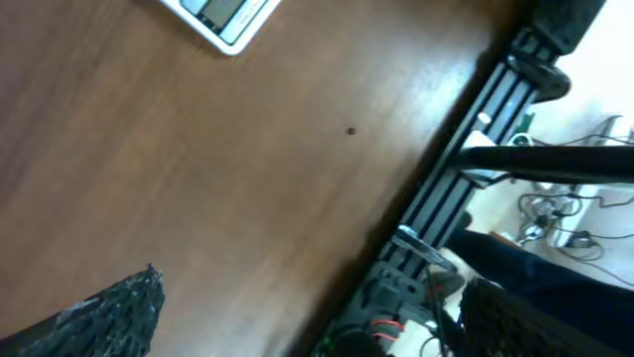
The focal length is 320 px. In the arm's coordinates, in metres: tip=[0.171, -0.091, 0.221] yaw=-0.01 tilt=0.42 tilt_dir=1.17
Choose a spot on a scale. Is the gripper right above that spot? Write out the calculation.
Scale: pixel (228, 20)
Spot straight below the gripper: (276, 195)
Offset right in the picture: about -0.046 m
Offset up in the picture: about 0.162 m
Picture right, in the arm's axes = (cos(yaw), sin(yaw)) = (cos(-0.01), sin(-0.01)) = (1.000, -0.010)
Picture up, in the arm's axes = (-sin(yaw), cos(yaw)) = (0.010, 1.000)
Move = offset right * picture right + offset up * picture up = -0.046 * (1.000, -0.010) + 0.162 * (0.010, 1.000) = (-0.044, 0.162) m
New position = tip + move = (0.171, -0.091) + (-0.044, 0.162) = (0.127, 0.071) m
Length of the move = sqrt((-0.044)^2 + 0.162^2) = 0.168 m
Lined up (within 0.02 m)? 0.168 >= 0.02, so no
